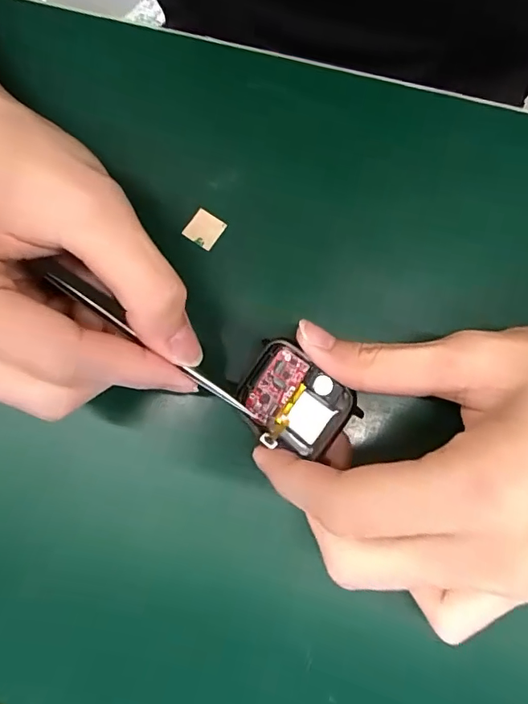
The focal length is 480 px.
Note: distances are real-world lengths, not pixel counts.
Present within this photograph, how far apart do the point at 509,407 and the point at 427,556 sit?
0.050 m

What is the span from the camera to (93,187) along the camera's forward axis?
6.17 inches

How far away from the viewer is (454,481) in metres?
0.133

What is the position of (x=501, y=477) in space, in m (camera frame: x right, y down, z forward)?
(0.062, 0.032, 0.127)

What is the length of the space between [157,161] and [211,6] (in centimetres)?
19.6

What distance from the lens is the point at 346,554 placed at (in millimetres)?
161

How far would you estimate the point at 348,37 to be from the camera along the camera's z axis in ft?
1.179

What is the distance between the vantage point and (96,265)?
6.30 inches

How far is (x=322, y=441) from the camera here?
18.6cm

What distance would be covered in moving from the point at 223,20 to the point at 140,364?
1.056 feet

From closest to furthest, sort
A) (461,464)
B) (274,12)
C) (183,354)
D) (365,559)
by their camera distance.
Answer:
(461,464) → (365,559) → (183,354) → (274,12)

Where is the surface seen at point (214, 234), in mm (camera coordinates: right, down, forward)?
(-22, -55, 216)

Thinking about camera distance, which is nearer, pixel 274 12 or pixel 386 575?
pixel 386 575

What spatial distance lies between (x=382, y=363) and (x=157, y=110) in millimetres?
175

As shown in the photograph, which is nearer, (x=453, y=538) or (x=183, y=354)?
(x=453, y=538)

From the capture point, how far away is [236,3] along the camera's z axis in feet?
1.141

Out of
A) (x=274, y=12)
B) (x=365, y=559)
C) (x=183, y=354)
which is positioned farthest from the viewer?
(x=274, y=12)

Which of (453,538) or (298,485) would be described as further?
(298,485)

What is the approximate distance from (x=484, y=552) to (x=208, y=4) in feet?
1.310

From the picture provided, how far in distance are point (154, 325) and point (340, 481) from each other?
7.9 centimetres

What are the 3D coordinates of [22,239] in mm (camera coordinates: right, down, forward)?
(-78, -37, 156)

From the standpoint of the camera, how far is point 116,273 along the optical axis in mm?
160

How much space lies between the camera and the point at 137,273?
6.30 inches
